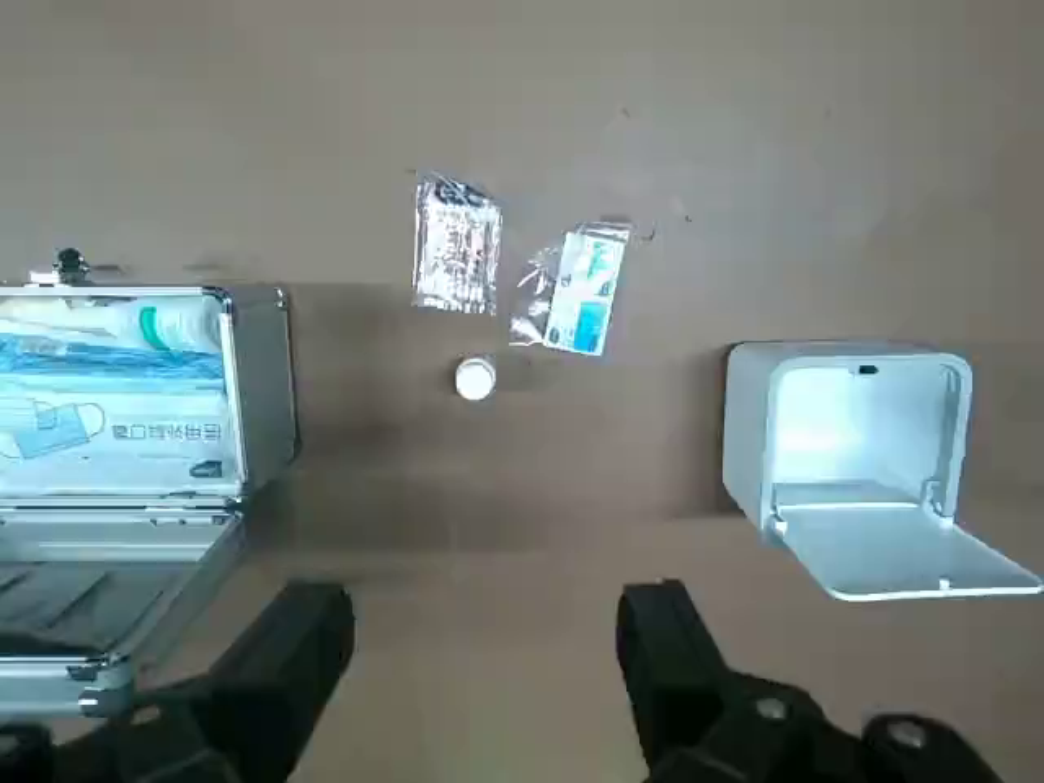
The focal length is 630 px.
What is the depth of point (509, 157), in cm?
52.5
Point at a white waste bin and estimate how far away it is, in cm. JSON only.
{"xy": [849, 459], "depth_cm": 57.1}
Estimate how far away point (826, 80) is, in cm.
51.2
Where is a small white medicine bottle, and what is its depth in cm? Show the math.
Position in the image: (477, 379)
Endpoints: (475, 356), (475, 400)
Span in pixels = 400 - 356 = 44 px
True span ≈ 3.6 cm
Depth = focal length * true span / span in pixels = 630 * 3.6 / 44 = 51.5 cm
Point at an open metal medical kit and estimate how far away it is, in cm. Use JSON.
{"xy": [115, 408], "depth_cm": 45.6}
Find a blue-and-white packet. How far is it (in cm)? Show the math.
Position in the image: (579, 292)
Endpoints: (553, 347), (581, 226)
Span in pixels = sqrt((581 - 553)^2 + (347 - 226)^2) = 124 px
True span ≈ 10.6 cm
Depth = focal length * true span / span in pixels = 630 * 10.6 / 124 = 53.9 cm
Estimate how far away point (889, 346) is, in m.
0.509
